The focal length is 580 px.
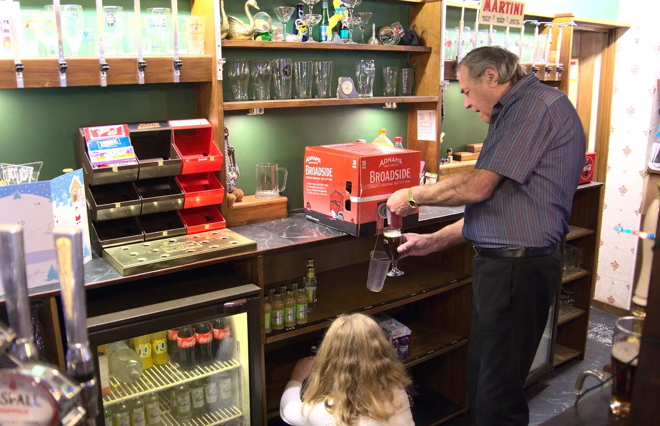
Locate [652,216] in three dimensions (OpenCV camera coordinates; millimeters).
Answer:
(539, 5, 973)

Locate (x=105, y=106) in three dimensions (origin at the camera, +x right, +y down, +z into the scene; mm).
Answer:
(-983, -464, 2552)

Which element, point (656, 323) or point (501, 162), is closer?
point (656, 323)

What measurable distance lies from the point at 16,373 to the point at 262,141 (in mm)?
2388

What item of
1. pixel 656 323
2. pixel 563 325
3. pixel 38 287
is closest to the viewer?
pixel 656 323

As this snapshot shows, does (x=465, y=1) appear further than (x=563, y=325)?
No

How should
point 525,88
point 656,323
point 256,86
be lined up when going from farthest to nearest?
1. point 256,86
2. point 525,88
3. point 656,323

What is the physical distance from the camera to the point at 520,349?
8.29 feet

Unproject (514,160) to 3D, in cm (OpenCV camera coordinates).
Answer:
(72, -21, 228)

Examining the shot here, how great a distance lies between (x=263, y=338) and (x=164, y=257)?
57cm

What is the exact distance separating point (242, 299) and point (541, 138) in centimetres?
133

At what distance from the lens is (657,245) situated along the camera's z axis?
0.93 metres

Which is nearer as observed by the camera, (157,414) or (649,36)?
(157,414)

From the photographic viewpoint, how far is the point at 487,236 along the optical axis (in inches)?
96.2

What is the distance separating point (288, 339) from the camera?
3.30 metres

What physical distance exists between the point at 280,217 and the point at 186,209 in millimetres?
521

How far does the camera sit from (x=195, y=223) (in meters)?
2.60

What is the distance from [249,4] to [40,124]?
108 centimetres

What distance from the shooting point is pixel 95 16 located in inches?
96.6

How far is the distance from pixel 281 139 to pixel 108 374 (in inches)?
57.6

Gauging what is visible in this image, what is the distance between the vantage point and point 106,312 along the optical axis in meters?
2.13

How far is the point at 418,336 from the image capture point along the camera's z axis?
3.41 meters

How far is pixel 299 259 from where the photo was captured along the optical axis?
127 inches
